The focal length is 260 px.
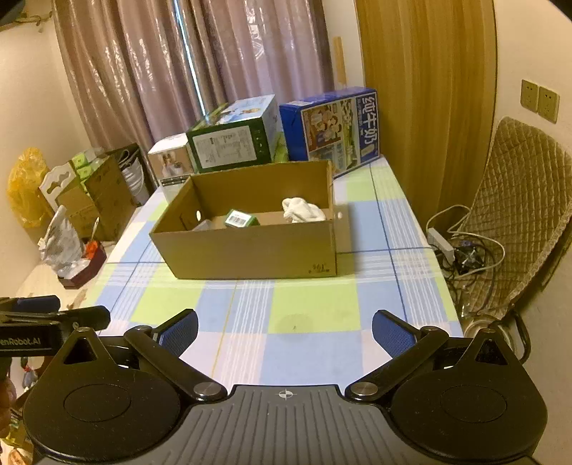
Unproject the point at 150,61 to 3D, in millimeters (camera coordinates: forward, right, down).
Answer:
(1236, -858, -1177)

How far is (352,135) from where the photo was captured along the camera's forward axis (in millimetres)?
682

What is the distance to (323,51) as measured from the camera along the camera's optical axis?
1.226 meters

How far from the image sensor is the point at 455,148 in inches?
30.72

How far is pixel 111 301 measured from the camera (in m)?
0.519

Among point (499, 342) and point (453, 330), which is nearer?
point (499, 342)

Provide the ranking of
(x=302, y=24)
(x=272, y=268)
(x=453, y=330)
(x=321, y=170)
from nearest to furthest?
(x=453, y=330) < (x=272, y=268) < (x=321, y=170) < (x=302, y=24)

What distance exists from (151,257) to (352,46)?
0.893 m

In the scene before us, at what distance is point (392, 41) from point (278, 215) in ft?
2.060

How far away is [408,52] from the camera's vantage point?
0.582 m

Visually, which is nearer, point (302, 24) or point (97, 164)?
point (302, 24)

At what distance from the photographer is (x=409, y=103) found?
2.288ft

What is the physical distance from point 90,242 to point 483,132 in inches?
72.06

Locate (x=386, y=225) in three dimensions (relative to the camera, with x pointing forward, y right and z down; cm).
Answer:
(56.0, 22.3, -4.8)

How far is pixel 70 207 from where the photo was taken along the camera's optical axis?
1.076 m

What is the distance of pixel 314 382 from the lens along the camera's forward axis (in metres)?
0.341

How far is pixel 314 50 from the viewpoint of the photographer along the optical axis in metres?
1.221

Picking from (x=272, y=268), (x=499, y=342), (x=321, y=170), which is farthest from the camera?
(x=321, y=170)

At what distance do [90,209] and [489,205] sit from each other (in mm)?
1771

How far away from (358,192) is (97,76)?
6.425ft

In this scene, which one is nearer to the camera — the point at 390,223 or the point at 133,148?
the point at 390,223

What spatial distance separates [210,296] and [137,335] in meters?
0.435

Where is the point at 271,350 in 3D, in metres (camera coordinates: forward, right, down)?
(0.391, -0.021, 0.158)
